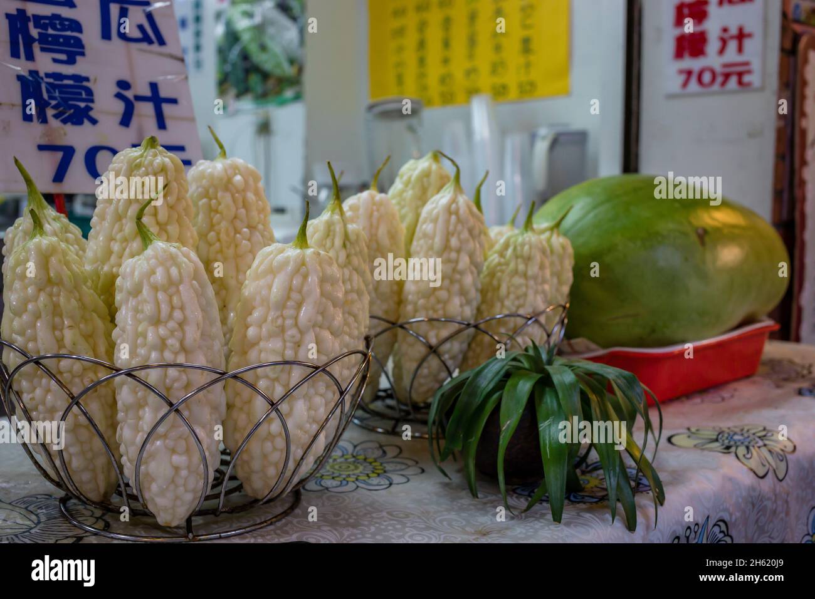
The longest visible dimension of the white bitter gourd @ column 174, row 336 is two hundred thirty-two millimetres.
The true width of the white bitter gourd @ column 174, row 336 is seventy-eight millimetres.
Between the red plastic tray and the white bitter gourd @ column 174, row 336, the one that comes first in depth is the white bitter gourd.
